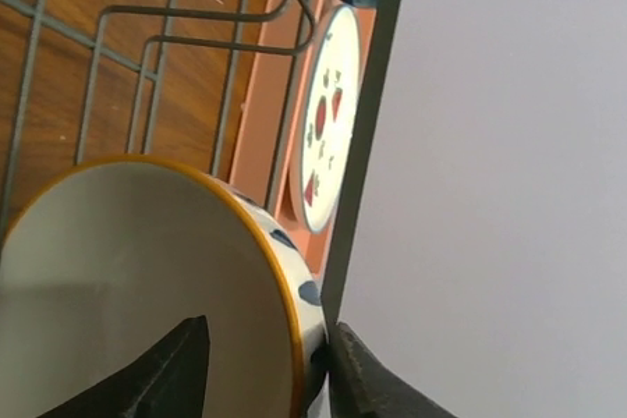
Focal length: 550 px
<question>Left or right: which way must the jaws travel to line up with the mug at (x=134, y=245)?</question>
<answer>left</answer>
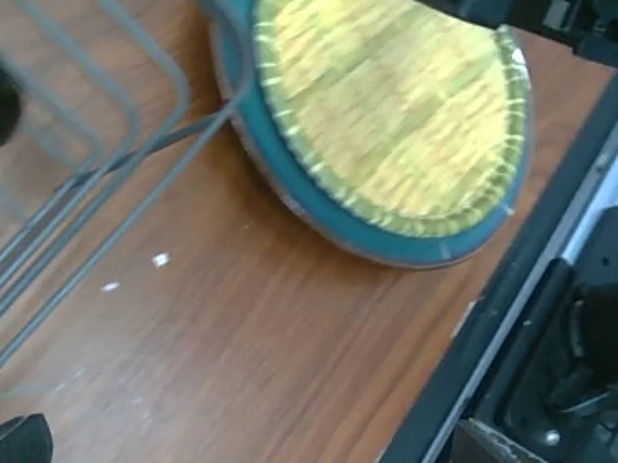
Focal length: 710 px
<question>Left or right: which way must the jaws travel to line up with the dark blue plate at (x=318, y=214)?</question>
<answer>right</answer>
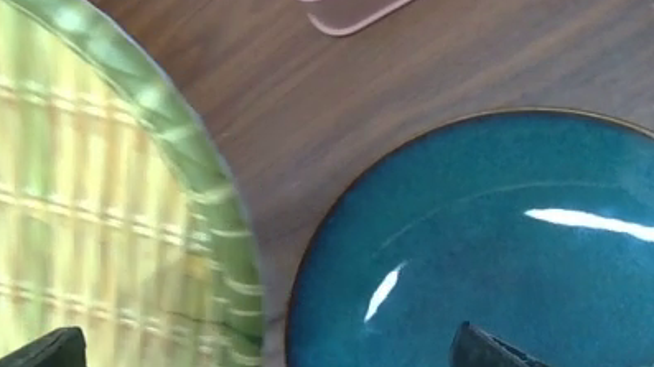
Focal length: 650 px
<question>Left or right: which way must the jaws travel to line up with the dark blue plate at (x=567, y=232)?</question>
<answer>right</answer>
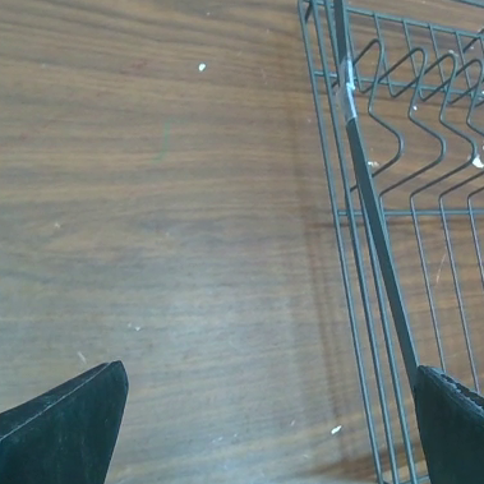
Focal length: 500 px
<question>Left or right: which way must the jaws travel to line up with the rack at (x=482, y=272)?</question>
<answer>right</answer>
